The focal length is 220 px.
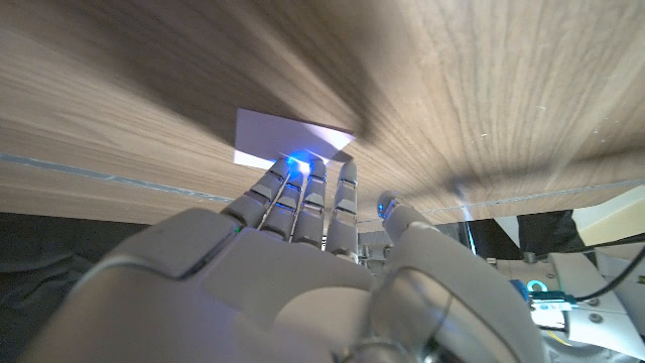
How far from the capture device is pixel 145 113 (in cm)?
10.8

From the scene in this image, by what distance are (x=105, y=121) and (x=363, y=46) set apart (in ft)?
0.424

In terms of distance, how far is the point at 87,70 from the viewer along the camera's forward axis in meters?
0.085

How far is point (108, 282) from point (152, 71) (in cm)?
7.4

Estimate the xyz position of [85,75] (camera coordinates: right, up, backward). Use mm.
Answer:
(-94, 41, -87)

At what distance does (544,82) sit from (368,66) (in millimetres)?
86

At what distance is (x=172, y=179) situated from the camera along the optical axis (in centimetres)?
18.0

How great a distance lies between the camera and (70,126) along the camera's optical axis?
0.115m

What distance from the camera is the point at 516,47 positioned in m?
0.087

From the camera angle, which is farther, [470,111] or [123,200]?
[123,200]

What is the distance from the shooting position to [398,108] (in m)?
0.115

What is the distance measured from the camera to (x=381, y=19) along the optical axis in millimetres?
74

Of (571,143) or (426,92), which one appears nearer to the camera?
(426,92)

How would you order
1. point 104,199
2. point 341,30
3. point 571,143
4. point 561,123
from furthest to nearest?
point 104,199 → point 571,143 → point 561,123 → point 341,30

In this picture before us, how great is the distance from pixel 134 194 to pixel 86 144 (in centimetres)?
8.7

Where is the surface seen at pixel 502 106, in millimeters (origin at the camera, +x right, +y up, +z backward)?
(93, 41, -119)

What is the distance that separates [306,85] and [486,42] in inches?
2.77

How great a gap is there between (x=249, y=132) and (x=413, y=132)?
3.82 inches

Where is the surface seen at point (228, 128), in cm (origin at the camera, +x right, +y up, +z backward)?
(-5.4, 3.1, -12.2)

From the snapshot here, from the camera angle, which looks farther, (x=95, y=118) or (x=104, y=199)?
(x=104, y=199)

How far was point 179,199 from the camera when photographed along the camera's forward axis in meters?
0.222

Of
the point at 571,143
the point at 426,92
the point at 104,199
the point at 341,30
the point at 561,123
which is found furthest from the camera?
the point at 104,199

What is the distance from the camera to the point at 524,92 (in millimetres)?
110
